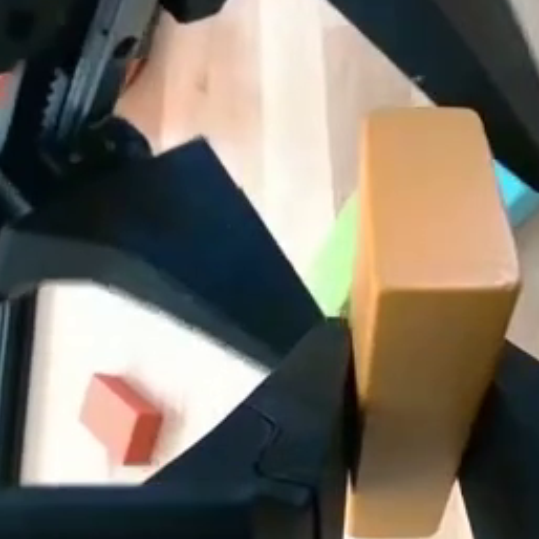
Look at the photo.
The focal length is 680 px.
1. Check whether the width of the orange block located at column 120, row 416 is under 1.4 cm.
No
